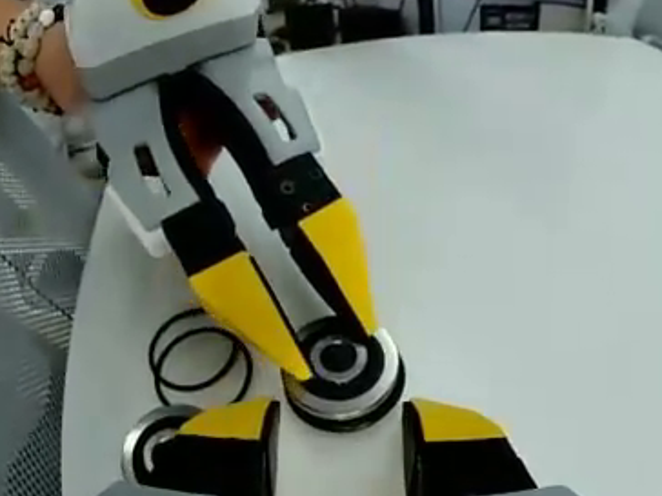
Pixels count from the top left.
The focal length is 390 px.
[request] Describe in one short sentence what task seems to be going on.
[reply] A gripper seems to be handling or assembling a round metal part.
[request] Tell me which of the spot at x=619, y=326 and the spot at x=546, y=447 is more distant from the lens.
[reply] The spot at x=619, y=326
[request] Could you estimate how far the spot at x=630, y=126 is from the camera? No need to be exact. Write numbers in words.
[reply] Eleven inches
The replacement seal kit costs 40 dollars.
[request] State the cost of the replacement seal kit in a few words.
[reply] 40 dollars
[request] Does the white bench @ x=575, y=222 or the metal wheel @ x=350, y=375 sit farther from the camera?
[reply] The white bench
[request] closer to camera: the spot at x=46, y=275 or the spot at x=533, y=282?
[reply] The spot at x=533, y=282
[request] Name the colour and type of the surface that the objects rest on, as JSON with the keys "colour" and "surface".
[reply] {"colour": "white", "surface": "table"}
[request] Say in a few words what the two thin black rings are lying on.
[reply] The white table
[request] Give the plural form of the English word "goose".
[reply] Geese
